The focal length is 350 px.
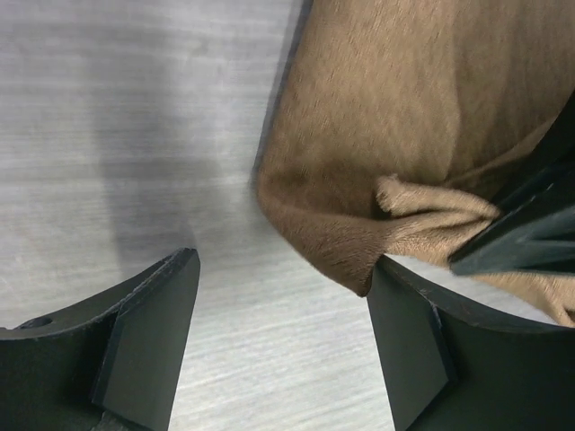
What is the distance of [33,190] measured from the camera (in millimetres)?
125

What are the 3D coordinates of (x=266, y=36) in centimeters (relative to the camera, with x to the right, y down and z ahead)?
(-0.9, -7.2, 14.0)

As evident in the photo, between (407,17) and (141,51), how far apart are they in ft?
0.369

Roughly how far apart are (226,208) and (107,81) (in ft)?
0.215

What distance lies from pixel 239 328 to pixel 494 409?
0.420ft

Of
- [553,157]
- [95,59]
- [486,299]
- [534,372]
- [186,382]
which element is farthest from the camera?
[486,299]

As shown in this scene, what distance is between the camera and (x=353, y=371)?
0.701 ft

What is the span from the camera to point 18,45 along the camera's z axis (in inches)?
4.43

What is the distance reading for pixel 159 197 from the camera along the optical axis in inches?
5.61

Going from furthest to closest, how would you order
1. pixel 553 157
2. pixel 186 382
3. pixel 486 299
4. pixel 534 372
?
pixel 486 299
pixel 186 382
pixel 553 157
pixel 534 372

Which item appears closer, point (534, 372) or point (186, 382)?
point (534, 372)

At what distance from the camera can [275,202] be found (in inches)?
5.81

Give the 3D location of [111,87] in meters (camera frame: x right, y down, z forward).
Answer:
(-0.063, -0.047, 0.125)

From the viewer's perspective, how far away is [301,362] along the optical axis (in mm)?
196

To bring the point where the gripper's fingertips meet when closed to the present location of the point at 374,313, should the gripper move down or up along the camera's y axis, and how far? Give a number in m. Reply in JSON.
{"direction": "down", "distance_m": 0.019}

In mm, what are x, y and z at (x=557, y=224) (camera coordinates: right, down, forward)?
(114, 3, 148)

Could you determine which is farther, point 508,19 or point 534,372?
point 508,19

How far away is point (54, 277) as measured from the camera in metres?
0.136

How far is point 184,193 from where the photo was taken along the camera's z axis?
0.146m

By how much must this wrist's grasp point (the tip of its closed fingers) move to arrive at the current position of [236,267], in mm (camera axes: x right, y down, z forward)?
(-21, 5, 15)

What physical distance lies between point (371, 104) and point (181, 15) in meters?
0.087

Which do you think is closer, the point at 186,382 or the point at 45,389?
the point at 45,389

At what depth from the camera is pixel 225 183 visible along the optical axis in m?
0.151

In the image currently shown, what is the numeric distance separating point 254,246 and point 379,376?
0.426 feet

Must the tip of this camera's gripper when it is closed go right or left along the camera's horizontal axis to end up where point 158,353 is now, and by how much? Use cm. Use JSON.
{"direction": "left", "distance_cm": 3.5}

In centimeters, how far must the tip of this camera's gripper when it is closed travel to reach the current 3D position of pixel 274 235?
2.0

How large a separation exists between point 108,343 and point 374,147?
137mm
